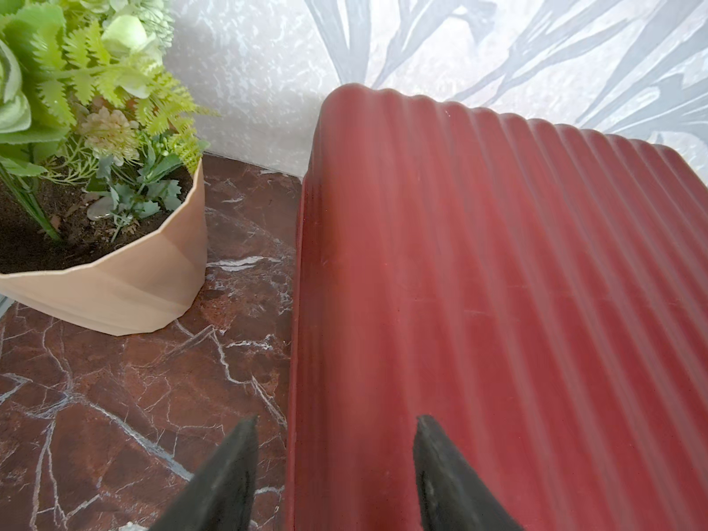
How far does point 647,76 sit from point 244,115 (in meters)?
0.54

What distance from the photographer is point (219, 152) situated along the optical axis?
19.70 inches

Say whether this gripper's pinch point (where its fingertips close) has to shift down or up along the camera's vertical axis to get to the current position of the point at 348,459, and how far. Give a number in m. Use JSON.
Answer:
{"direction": "down", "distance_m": 0.027}

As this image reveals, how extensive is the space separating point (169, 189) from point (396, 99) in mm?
215

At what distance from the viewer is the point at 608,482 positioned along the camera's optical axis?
0.456 feet

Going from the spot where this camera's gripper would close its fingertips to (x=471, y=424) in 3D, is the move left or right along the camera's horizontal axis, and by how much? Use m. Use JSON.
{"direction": "right", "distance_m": 0.059}

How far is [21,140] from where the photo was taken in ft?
0.46

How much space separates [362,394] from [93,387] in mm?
337

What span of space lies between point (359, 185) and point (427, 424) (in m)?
0.13

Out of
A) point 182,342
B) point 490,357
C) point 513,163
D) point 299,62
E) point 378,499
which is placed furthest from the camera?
point 299,62

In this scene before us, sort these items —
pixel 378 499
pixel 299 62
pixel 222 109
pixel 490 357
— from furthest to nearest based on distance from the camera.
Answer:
pixel 222 109
pixel 299 62
pixel 490 357
pixel 378 499

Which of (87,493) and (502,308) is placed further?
(87,493)

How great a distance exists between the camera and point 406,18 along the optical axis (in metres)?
0.35

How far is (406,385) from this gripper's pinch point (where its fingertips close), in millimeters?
55

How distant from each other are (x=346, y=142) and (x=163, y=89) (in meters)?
0.12

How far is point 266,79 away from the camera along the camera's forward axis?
0.42 meters

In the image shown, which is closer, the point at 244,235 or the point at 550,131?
the point at 550,131

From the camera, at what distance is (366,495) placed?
4.73 inches

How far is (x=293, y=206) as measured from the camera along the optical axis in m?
0.49

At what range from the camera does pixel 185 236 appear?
250 millimetres

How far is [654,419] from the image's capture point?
0.505ft

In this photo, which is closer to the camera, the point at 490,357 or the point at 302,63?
the point at 490,357

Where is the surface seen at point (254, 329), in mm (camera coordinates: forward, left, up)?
(377, 130, -77)

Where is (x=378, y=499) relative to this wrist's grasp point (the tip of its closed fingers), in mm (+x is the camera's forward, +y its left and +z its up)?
(24, -15, -37)

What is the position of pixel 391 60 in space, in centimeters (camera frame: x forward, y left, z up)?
(38.9, -4.7, 24.9)

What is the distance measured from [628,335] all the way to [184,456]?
1.238 ft

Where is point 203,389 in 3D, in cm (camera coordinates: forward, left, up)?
(33.0, 17.3, -13.3)
